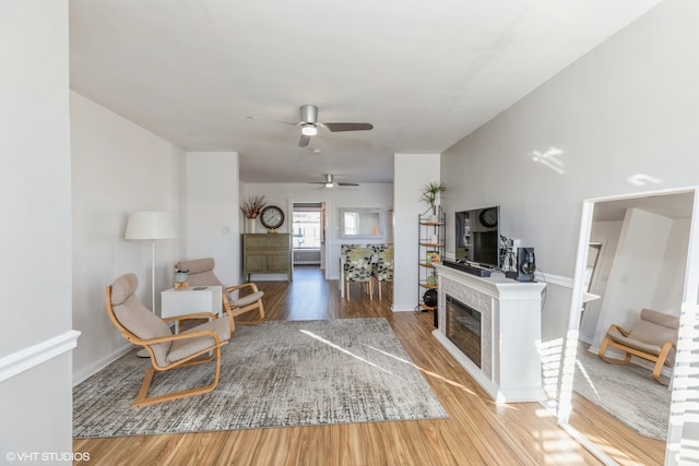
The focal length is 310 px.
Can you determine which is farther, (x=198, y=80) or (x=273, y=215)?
(x=273, y=215)

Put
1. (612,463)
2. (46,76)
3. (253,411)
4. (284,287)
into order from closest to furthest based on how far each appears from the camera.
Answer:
(46,76) → (612,463) → (253,411) → (284,287)

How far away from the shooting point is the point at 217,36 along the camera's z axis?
1.90 meters

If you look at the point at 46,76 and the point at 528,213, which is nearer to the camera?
the point at 46,76

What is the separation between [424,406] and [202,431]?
60.9 inches

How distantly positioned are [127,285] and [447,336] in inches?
124

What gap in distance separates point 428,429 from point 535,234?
5.91 ft

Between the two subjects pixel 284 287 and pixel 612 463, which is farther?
pixel 284 287

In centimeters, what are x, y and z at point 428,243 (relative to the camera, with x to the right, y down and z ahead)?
(124, 17, 482)

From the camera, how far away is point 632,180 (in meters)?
1.81

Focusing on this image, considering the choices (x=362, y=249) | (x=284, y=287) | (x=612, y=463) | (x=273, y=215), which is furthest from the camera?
(x=273, y=215)

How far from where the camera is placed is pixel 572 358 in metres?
2.07

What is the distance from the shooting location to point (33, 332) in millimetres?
1219

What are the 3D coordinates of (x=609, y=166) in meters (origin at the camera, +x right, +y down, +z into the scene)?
(1.65, -0.42, 1.95)

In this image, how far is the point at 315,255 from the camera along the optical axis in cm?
1096

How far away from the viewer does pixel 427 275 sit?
502 centimetres

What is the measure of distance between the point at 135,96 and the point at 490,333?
145 inches

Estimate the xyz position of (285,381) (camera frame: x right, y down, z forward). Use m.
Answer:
(-0.56, 1.29, 2.69)

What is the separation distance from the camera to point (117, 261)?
3.22 m

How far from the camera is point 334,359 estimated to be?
3123 mm

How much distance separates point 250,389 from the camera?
2.55 metres

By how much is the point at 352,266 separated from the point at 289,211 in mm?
3184

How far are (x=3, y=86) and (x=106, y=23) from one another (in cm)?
96
